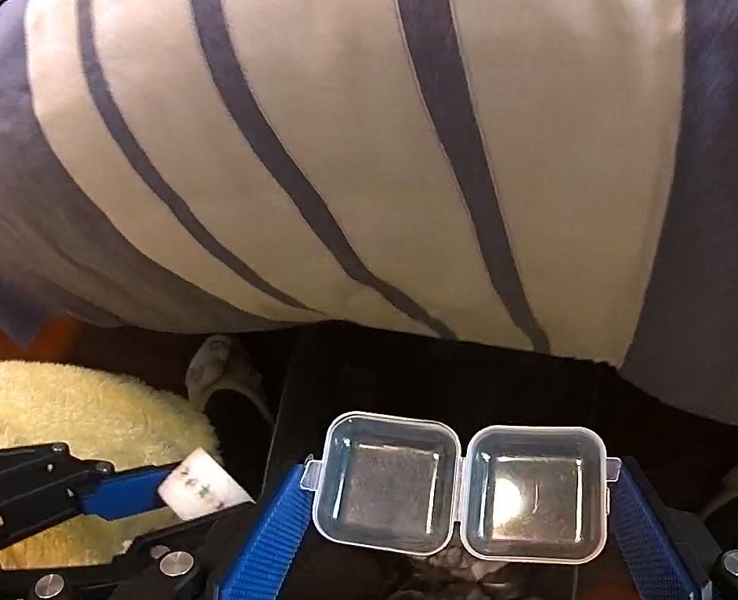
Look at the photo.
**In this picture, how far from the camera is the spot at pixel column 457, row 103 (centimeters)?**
9.0 cm

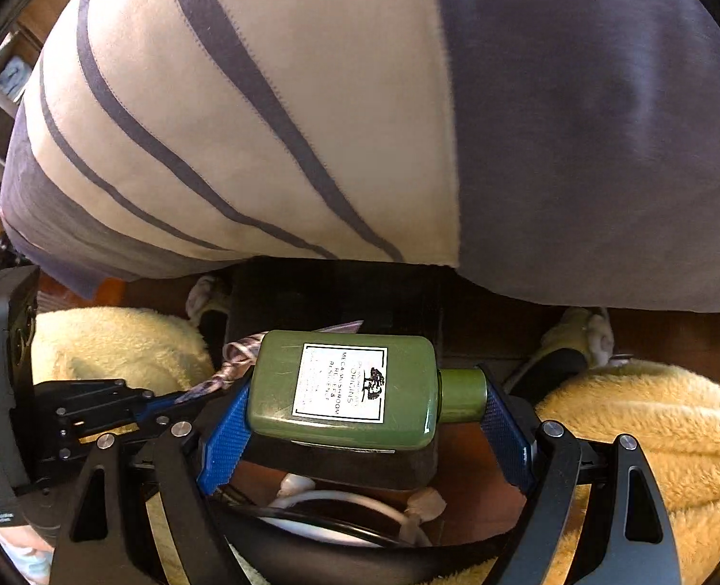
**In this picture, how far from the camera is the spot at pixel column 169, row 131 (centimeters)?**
6.8 cm

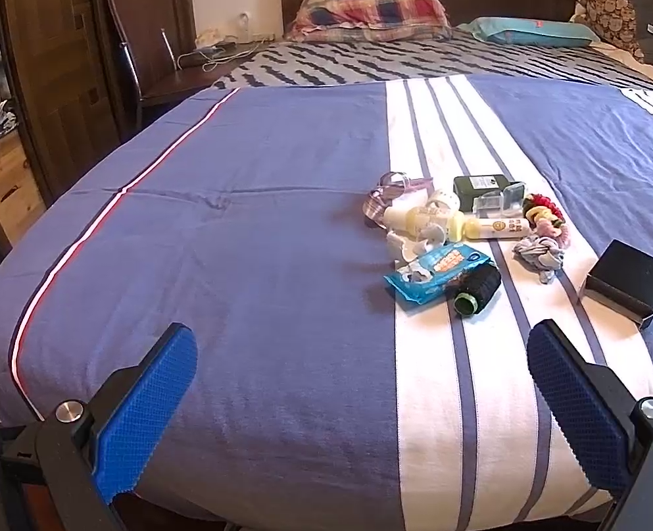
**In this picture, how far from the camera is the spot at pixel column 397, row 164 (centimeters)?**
53.5 cm

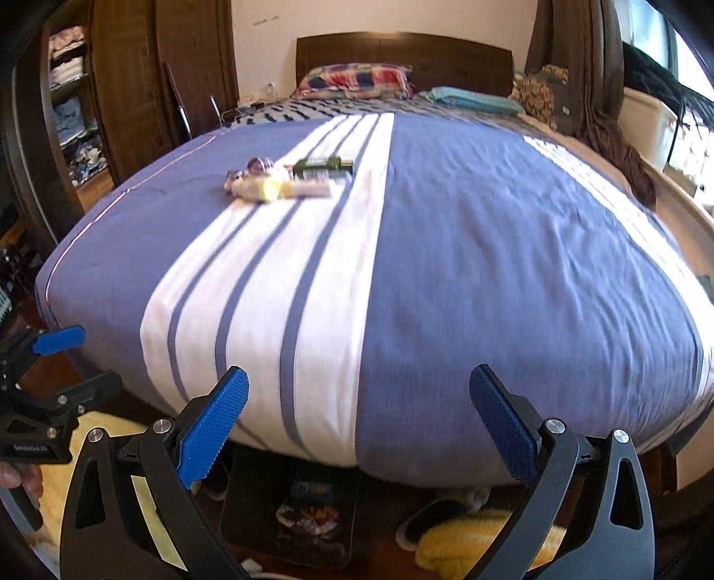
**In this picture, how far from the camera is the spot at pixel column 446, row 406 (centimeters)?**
15.3 cm

